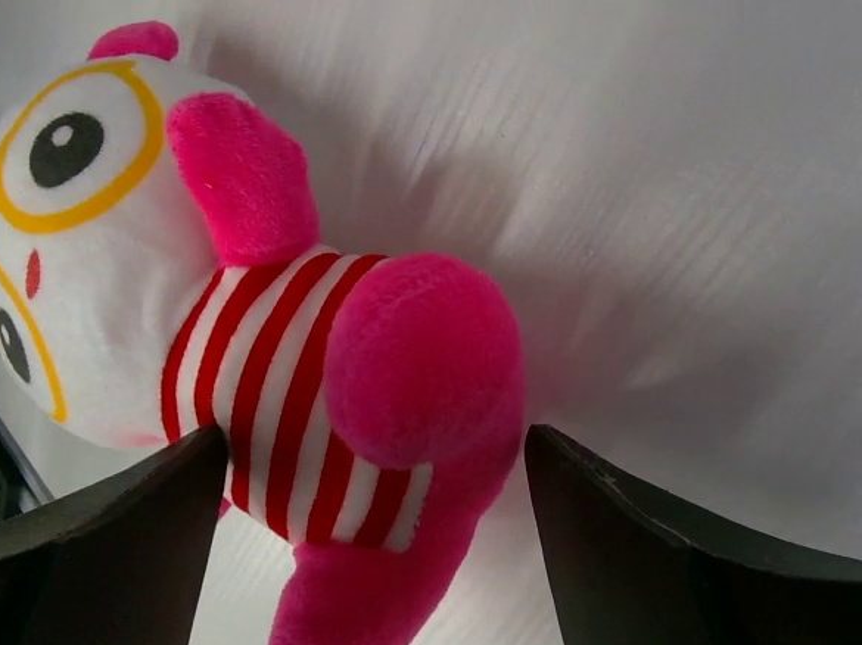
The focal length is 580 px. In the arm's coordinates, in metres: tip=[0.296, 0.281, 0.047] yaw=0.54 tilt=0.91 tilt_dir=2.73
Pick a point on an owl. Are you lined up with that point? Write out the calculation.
Owl: at (258, 355)
Where the gripper would land if it went straight down: (375, 436)
Error right in the picture ~ -0.012 m
Error up in the picture ~ 0.023 m
Picture right, in the arm's axes = (cos(yaw), sin(yaw)) = (cos(0.54), sin(0.54)) = (0.858, 0.514)
Picture up, in the arm's axes = (-sin(yaw), cos(yaw)) = (-0.514, 0.858)
Move = error right * picture right + error up * picture up = -0.012 * (0.858, 0.514) + 0.023 * (-0.514, 0.858) = (-0.022, 0.014) m
Goal = tip + move = (0.296, 0.281) + (-0.022, 0.014) = (0.274, 0.295) m
Length of the move = sqrt((-0.022)**2 + 0.014**2) = 0.026 m
Lined up (within 0.02 m)? 0.026 >= 0.02, so no
